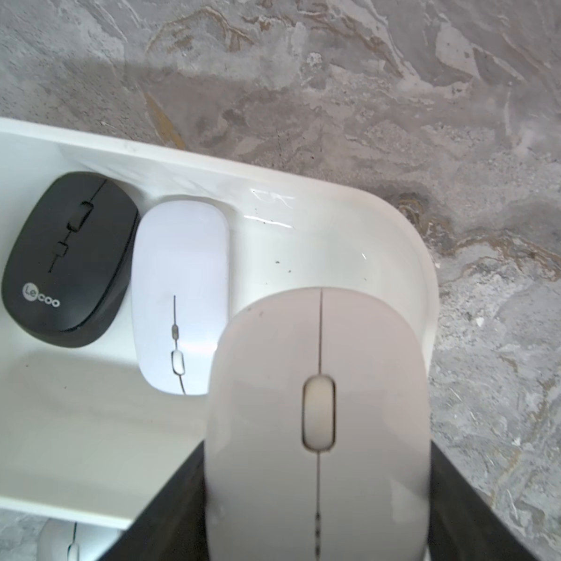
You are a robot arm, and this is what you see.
Which lies at the greater depth: the glossy white mouse at pixel <317, 447> or the matte white mouse at pixel <180, 255>?
Answer: matte white mouse
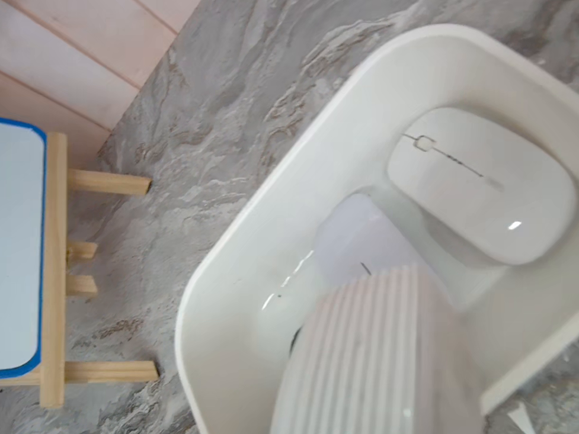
Which lies at the greater depth: the wooden easel at pixel <54, 373> or the white mouse at pixel <485, 180>?
Answer: wooden easel
